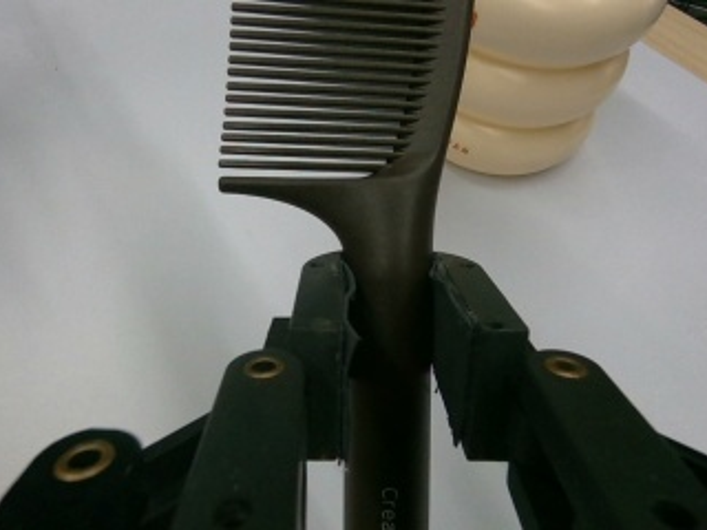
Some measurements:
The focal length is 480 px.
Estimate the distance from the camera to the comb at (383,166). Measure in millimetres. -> 97 mm.
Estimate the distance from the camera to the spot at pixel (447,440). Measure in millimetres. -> 182 mm.
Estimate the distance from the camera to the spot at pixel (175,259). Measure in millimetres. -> 221 mm.
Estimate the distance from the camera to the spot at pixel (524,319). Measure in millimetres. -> 211 mm.
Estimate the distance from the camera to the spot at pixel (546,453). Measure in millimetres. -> 61 mm.
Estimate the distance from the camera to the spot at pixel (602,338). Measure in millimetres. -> 207 mm.
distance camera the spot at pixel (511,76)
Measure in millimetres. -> 199 mm.
